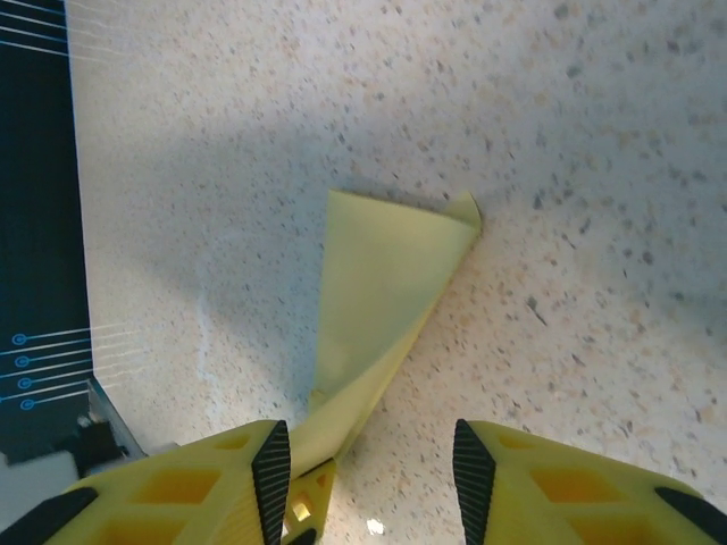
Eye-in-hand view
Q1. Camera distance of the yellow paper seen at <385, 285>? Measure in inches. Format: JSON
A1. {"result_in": 7.3}

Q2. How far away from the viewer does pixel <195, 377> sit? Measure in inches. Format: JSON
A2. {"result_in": 14.4}

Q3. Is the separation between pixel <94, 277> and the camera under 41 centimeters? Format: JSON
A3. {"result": false}

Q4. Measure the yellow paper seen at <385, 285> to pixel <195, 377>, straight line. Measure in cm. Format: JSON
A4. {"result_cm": 24.7}

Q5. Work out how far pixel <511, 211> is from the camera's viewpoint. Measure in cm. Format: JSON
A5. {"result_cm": 14.1}

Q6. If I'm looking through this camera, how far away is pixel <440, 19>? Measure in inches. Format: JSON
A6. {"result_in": 6.0}

